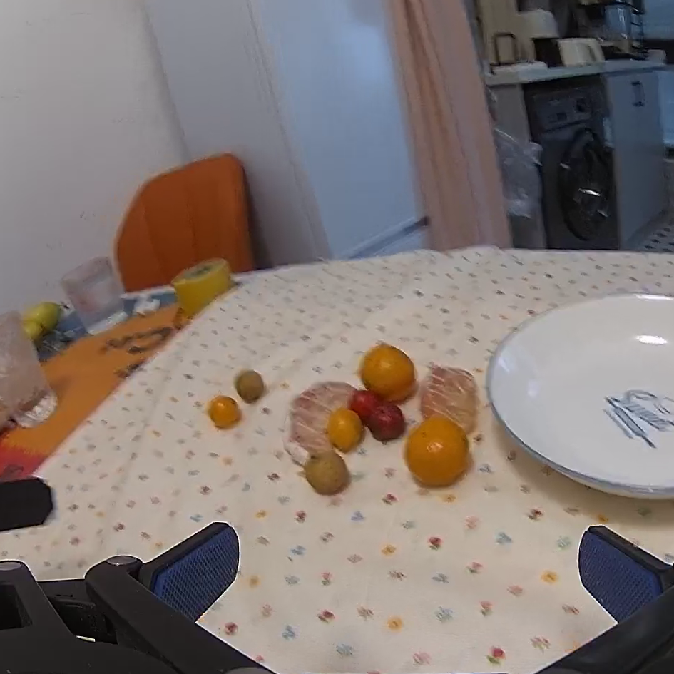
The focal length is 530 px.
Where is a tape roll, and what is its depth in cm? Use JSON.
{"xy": [198, 285], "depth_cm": 63.4}
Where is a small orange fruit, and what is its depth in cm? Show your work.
Pixel: (436, 453)
Opposite edges: (415, 426), (459, 478)
Span in the image = sqrt((459 - 415)^2 + (478 - 426)^2) = 68 px
True span: about 4.0 cm
Depth = focal length * true span / span in the image = 530 * 4.0 / 68 = 31.2 cm
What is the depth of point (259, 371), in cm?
48.2
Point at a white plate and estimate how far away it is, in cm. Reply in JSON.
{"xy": [638, 395], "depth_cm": 33.8}
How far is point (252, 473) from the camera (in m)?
0.363
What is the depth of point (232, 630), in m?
0.256
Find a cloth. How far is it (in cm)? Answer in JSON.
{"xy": [389, 575], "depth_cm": 27.0}
